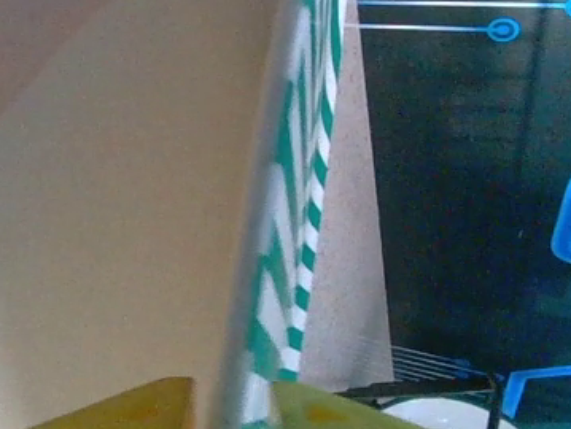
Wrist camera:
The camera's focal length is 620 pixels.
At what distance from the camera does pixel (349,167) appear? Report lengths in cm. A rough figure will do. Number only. 43
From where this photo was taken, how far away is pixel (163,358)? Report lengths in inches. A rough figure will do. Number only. 8
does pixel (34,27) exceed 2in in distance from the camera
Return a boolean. True
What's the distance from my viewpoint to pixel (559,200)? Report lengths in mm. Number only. 483
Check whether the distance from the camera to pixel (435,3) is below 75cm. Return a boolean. True
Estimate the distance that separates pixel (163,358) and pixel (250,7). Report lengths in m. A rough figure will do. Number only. 0.13
